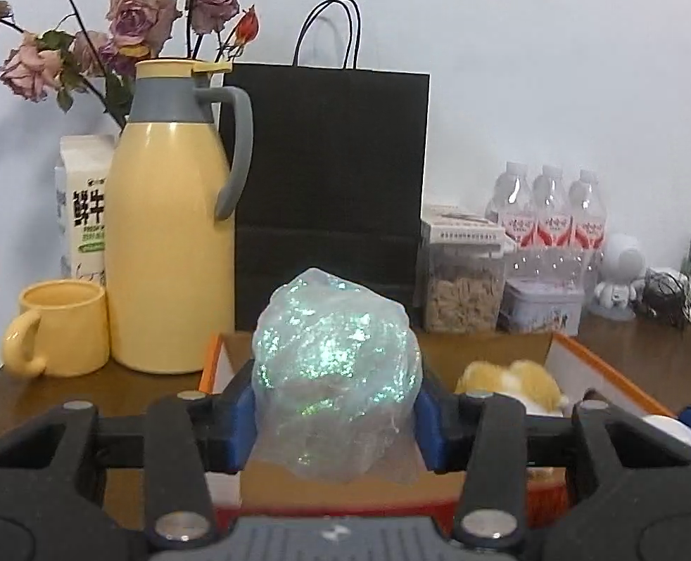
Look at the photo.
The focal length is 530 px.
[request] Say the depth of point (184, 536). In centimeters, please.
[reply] 6 centimeters
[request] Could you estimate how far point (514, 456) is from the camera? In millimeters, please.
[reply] 81 millimeters
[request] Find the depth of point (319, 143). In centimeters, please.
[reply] 61 centimeters
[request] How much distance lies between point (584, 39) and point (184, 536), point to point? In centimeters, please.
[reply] 86 centimeters
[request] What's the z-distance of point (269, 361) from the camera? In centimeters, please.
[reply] 13 centimeters
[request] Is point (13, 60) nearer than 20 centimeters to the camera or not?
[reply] no
